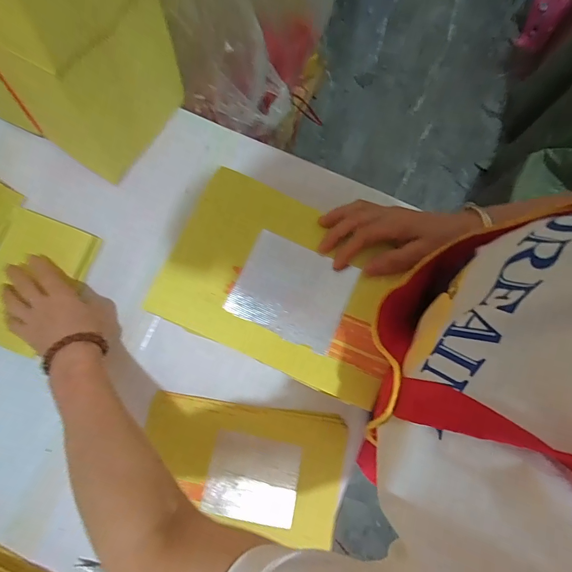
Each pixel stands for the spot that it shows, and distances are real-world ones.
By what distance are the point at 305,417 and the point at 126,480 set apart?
23.1 cm

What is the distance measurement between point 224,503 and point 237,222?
1.050 ft

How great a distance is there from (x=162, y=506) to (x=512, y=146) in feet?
5.112

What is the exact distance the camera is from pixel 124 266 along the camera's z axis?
19.35 inches

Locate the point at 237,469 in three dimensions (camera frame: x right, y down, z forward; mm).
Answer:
(-58, 217, 433)

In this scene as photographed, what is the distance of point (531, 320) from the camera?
0.191m

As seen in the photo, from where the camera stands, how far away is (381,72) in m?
1.551

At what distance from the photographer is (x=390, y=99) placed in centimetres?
156.9

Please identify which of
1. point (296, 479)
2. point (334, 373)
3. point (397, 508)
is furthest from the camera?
point (296, 479)

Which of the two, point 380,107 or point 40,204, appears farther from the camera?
point 380,107

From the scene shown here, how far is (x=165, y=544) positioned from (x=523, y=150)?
5.074 ft

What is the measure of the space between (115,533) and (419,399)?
0.202 metres

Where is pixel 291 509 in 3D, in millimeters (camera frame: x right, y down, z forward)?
(6, 253, 417)

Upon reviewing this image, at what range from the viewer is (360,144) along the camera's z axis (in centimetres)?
153.4

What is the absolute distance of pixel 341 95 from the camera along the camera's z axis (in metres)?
1.533

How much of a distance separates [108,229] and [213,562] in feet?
1.331

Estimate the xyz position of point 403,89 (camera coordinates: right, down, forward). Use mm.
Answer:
(506, -843, 1578)

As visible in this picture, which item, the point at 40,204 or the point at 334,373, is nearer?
the point at 334,373

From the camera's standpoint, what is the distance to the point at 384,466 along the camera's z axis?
0.737 feet

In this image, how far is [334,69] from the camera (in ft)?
5.103

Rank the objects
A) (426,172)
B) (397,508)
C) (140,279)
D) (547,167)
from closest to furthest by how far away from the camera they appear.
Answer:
(397,508) → (140,279) → (547,167) → (426,172)

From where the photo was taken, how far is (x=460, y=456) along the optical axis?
18.6cm
